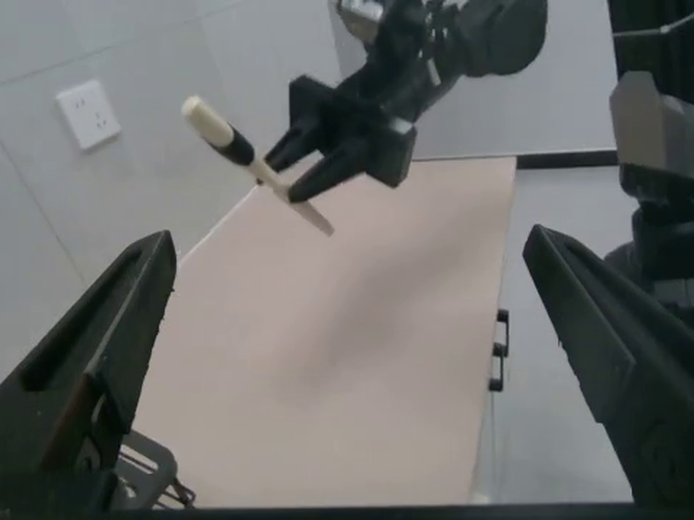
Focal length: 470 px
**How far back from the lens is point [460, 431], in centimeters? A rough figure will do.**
51

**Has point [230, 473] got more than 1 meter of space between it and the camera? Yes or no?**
no

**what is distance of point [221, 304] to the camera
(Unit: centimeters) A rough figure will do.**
80

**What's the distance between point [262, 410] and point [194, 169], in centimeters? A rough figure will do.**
59

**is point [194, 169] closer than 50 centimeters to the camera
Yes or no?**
no

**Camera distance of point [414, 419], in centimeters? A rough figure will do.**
53

